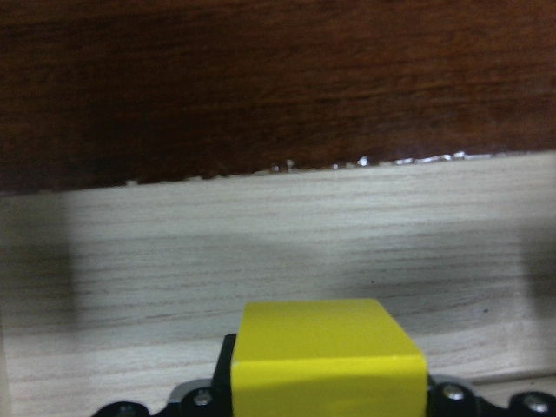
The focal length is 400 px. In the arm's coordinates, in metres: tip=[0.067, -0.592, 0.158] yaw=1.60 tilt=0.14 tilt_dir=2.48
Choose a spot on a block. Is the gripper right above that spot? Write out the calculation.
Block: at (326, 356)
Spot straight below the gripper: (297, 321)
Error right in the image: about -0.004 m
Error up in the image: about 0.018 m, after correcting for the viewing angle (in raw pixels, the point is below the landing spot)
Image right, in the arm's axes = (cos(yaw), sin(yaw)) = (cos(1.60), sin(1.60)) = (-0.029, 1.000)
Image up, in the arm's axes = (-sin(yaw), cos(yaw)) = (-1.000, -0.029)
Move = error right * image right + error up * image up = -0.004 * (-0.029, 1.000) + 0.018 * (-1.000, -0.029) = (-0.018, -0.005) m
Goal = tip + move = (0.067, -0.592) + (-0.018, -0.005) = (0.049, -0.597) m
Length of the move = sqrt((-0.018)^2 + (-0.005)^2) = 0.019 m
Lined up (within 0.02 m)? 0.019 < 0.02, so yes
